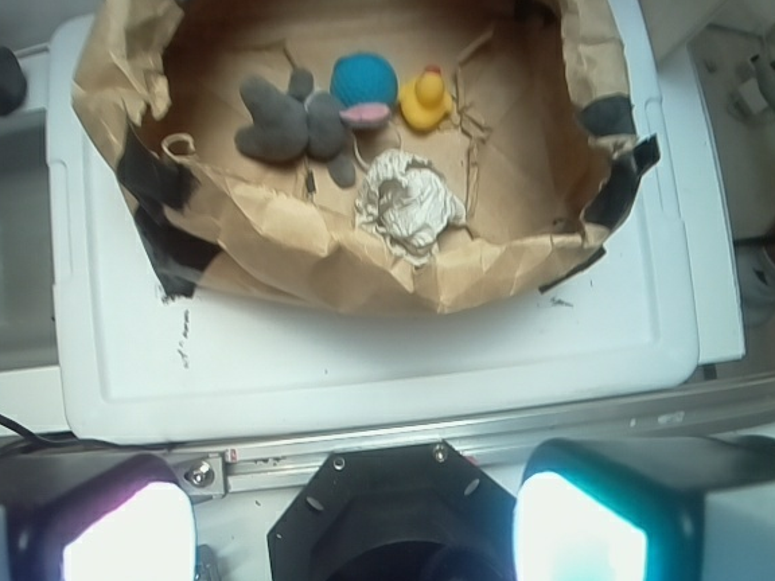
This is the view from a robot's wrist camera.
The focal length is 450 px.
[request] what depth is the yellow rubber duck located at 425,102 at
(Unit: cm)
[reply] Looking through the camera, the yellow rubber duck located at 425,102 is about 26.6 cm away.
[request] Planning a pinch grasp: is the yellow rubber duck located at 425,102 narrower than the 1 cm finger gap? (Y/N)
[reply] N.
